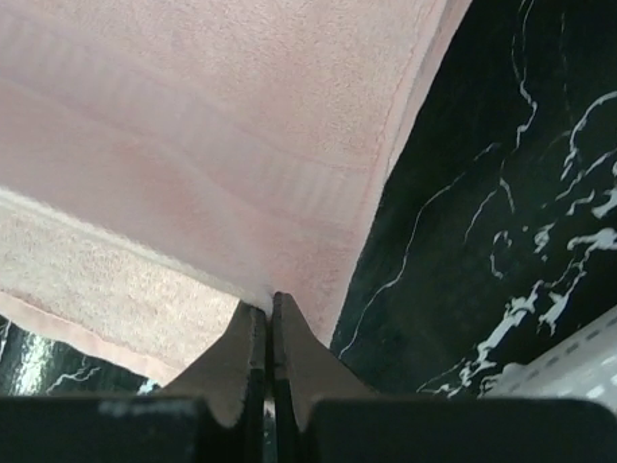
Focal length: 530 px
the point at (x=276, y=378) camera range (millimetres) ... 88
camera-nearest of the point at (x=271, y=73) and the point at (x=429, y=346) ... point at (x=271, y=73)
the point at (x=614, y=448) depth value (millimetres) ... 33
the point at (x=573, y=150) or the point at (x=68, y=123) farther away ... point at (x=573, y=150)
the point at (x=107, y=113) z distance from camera (millimetres) ... 196
